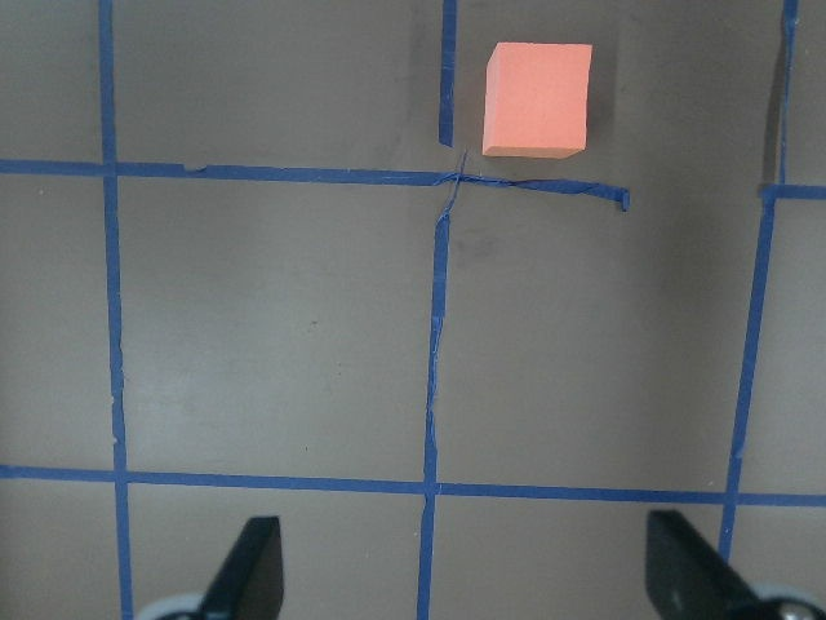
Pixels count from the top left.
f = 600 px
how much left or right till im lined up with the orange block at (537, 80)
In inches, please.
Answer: Right: 2.4 inches.
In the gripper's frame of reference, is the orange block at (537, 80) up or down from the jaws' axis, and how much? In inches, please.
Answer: Up: 7.0 inches.
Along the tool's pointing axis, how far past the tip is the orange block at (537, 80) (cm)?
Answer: Approximately 22.6 centimetres.
